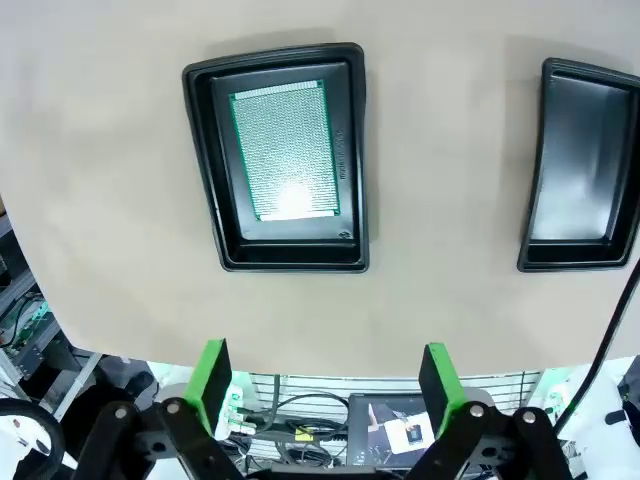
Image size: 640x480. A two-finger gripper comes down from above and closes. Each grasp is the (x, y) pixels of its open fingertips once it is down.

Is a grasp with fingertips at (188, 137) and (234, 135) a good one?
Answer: Yes

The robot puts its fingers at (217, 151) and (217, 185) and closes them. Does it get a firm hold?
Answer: No

